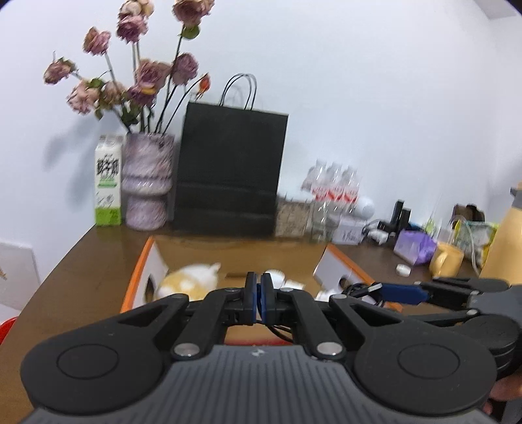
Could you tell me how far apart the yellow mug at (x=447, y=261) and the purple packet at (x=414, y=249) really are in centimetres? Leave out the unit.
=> 11.5
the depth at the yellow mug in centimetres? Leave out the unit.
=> 51.1
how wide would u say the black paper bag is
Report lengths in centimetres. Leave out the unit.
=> 25.9
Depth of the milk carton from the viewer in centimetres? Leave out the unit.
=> 54.0
